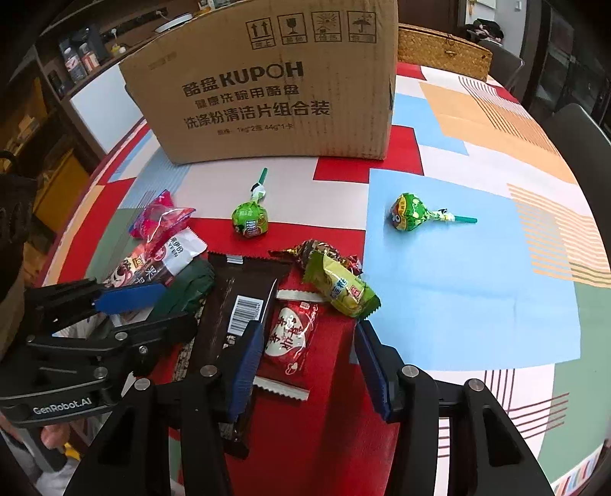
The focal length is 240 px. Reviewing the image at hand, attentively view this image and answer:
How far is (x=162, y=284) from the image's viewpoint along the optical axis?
0.145 m

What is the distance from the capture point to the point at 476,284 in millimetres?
132

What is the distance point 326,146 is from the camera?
182 millimetres

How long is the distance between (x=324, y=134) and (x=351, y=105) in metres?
0.037

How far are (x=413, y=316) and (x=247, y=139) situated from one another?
0.195 m

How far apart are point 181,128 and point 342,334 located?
226mm

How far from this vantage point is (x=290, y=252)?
14.7cm

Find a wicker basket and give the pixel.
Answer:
(442, 49)

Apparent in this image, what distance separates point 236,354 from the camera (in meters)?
0.086

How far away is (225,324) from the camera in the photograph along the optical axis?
0.415 ft

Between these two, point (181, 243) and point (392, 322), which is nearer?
point (392, 322)

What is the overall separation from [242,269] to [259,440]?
107mm

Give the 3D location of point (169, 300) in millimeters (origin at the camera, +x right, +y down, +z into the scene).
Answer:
(-91, 24, 133)

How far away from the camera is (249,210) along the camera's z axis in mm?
150

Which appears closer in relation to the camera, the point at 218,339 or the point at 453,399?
the point at 453,399

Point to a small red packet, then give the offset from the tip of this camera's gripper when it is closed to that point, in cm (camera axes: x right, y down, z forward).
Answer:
(291, 340), offset (-1.0, 0.3, -1.5)

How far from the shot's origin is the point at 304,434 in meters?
0.106

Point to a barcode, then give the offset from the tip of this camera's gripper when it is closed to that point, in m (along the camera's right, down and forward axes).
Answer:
[240, 298], offset (-0.041, -0.016, 0.004)

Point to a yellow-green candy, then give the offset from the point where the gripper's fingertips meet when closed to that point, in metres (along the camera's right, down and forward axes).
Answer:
[339, 289], offset (0.014, -0.023, -0.013)

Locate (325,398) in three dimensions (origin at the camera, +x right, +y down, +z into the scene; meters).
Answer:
(0.009, 0.075, 0.115)

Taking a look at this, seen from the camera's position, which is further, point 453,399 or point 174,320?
point 174,320
